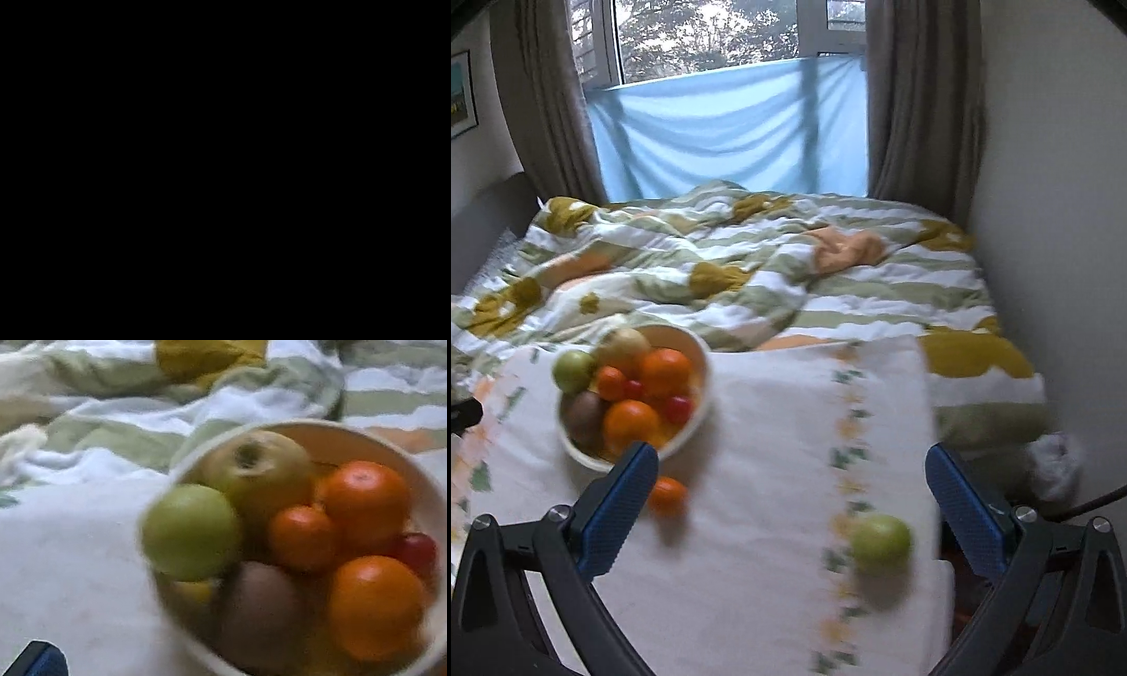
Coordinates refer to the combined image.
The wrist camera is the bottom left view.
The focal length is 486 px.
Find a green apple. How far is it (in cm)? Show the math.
Location: (191, 532)
Edge pixels: (140, 534), (242, 534)
Apparent span = 242 - 140 = 102 px
Real span ≈ 5.5 cm
Distance from the camera = focal length · real span / apparent span = 486 · 5.5 / 102 = 26.2 cm
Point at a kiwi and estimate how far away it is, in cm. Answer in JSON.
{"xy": [260, 615], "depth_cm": 24.8}
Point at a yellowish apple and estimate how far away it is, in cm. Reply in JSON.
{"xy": [256, 466], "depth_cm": 28.2}
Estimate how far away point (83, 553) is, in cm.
31.2
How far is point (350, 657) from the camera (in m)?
0.274
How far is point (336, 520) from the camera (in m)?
0.299
